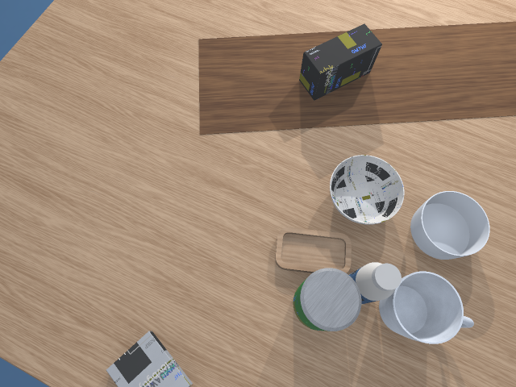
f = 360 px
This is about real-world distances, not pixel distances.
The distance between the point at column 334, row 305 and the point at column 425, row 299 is 18 cm.
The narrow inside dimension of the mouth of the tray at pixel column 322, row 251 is 5 cm.
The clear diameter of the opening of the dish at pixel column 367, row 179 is 11 cm.
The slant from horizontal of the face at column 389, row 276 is 0°.
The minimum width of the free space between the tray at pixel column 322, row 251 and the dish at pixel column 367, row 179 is 2 cm.
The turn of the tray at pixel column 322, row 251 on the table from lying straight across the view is 7°.
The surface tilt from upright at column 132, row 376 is 90°.
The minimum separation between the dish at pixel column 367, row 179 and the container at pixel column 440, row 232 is 3 cm.
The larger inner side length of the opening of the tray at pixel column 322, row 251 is 10 cm.
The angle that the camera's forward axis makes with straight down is 20°.
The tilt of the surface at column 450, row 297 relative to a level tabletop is 86°.
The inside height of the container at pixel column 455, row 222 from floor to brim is 5 cm.
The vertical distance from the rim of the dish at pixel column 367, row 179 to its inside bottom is 4 cm.
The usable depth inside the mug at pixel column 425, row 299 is 8 cm.
